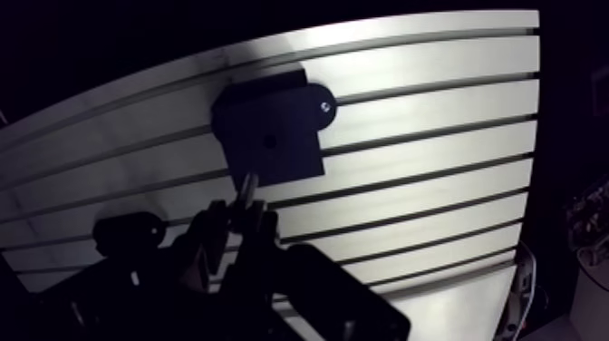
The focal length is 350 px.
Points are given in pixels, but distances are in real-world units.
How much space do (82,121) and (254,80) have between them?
0.639 ft

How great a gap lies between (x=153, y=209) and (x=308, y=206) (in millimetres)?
177

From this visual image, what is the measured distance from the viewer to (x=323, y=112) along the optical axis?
0.310 m

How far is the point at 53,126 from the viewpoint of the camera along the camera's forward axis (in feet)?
1.048

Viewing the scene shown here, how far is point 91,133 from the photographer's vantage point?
1.057ft

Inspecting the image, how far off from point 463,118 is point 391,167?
0.311 feet

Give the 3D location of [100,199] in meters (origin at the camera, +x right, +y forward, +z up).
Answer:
(-0.241, 0.367, -0.023)

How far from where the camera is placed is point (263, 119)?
25.4 centimetres

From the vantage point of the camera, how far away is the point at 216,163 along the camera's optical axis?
347 mm

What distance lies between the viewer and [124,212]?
37.4 centimetres

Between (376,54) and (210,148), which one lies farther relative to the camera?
(210,148)

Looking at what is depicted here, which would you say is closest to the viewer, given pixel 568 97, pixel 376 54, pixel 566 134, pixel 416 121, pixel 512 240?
pixel 376 54

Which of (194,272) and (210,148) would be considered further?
(210,148)

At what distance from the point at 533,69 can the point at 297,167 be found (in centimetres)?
28.0

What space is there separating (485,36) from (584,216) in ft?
6.094

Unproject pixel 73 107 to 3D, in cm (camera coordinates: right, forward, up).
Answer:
(-24.1, 30.6, 7.7)

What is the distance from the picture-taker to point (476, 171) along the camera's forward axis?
1.192 feet

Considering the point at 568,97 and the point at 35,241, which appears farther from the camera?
the point at 568,97

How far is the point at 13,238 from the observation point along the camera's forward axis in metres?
0.390

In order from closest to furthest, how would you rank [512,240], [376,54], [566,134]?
[376,54] < [512,240] < [566,134]

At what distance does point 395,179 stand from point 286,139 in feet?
0.521

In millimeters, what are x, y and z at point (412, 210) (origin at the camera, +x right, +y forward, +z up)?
(128, 385, -35)

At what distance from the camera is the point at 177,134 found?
33.5 centimetres
